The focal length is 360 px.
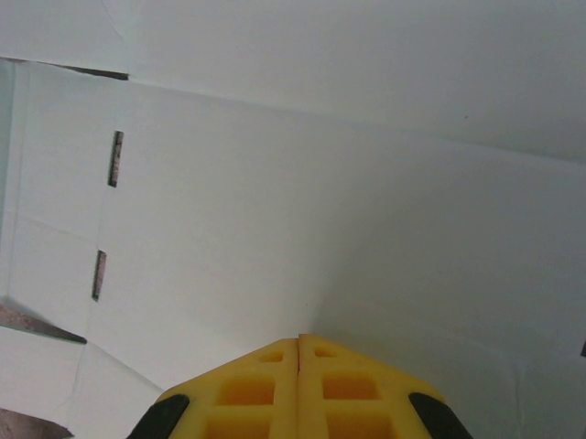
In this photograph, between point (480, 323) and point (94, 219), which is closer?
point (480, 323)

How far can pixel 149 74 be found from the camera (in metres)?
0.119

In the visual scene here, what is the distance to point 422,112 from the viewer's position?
84 mm

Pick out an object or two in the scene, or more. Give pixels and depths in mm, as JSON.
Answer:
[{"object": "card", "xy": [320, 210], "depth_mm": 97}]

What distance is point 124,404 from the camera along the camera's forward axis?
0.426 ft

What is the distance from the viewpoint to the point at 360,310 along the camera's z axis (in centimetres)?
9.3

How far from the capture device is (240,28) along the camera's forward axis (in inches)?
4.13

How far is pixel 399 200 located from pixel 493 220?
2.1 centimetres

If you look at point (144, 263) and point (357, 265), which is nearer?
point (357, 265)

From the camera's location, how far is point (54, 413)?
0.471ft

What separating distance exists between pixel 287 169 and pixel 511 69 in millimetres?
57

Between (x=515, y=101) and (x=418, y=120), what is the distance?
20mm

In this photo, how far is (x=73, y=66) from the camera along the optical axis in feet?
0.431

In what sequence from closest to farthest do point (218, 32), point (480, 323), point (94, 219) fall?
point (480, 323) < point (218, 32) < point (94, 219)

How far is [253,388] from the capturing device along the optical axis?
7.2 cm

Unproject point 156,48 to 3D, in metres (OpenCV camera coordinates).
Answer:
(-0.046, -0.057, 0.118)

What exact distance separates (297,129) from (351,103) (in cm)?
1.6

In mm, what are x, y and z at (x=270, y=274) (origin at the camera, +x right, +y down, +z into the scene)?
(-7, 16, 104)
